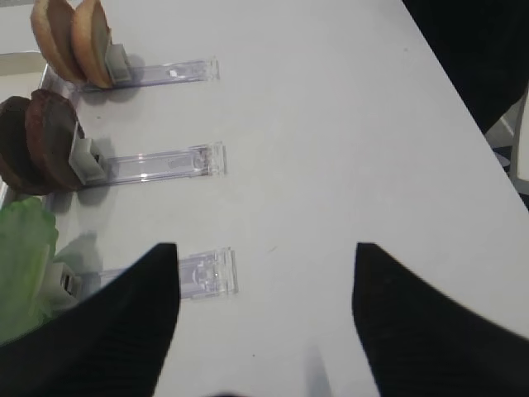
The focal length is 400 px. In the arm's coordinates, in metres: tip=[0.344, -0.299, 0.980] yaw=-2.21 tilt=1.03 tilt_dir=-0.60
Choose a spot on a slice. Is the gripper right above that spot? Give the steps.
Slice: pixel (52, 16)
Where the gripper would land: (278, 391)
Error right in the picture ≈ -0.193 m
Error up in the picture ≈ 0.283 m
Picture right, in the arm's axes = (cos(yaw), sin(yaw)) = (cos(-2.21), sin(-2.21)) = (-0.597, -0.803)
Picture up, in the arm's axes = (-sin(yaw), cos(yaw)) = (0.803, -0.597)
Move = error right × picture right + error up × picture up = -0.193 × (-0.597, -0.803) + 0.283 × (0.803, -0.597) = (0.342, -0.014) m
New position = tip + move = (0.344, -0.299) + (0.342, -0.014) = (0.686, -0.313) m
Length of the move = √(0.342² + (-0.014)²) = 0.342 m
Lined up (within 0.02 m)? 0.342 ≥ 0.02, so no
